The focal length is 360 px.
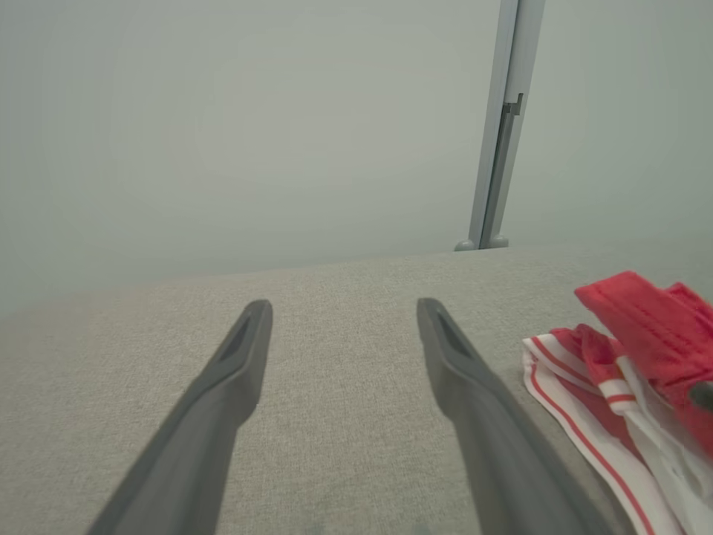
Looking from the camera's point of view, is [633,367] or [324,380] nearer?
[633,367]

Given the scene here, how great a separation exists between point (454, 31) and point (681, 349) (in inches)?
23.19

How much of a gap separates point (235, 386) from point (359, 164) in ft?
1.977

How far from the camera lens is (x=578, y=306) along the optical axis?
1.005 feet

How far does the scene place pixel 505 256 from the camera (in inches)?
15.78

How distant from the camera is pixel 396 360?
9.96 inches

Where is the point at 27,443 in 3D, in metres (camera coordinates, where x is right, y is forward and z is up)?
(-0.202, 0.207, -0.108)

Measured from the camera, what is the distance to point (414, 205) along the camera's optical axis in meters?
0.693

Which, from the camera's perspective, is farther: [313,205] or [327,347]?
[313,205]

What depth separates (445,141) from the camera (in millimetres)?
648

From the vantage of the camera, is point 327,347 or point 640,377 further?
point 327,347

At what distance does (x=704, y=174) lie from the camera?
75.6 cm

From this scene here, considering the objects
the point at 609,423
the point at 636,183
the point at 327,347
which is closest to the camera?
the point at 609,423

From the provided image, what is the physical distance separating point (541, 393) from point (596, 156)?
0.667 m

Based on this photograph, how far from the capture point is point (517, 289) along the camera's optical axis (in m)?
0.334

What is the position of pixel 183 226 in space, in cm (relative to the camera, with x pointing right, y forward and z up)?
(-30.3, 63.3, 7.3)

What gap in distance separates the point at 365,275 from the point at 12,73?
580 mm

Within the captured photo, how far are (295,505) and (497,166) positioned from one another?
678 mm

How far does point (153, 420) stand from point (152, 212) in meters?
0.491

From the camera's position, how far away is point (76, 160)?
55.6 cm

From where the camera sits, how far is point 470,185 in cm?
69.5

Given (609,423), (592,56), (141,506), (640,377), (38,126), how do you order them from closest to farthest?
(141,506), (640,377), (609,423), (38,126), (592,56)

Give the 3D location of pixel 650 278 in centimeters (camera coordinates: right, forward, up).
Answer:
(28.4, 34.7, -1.0)
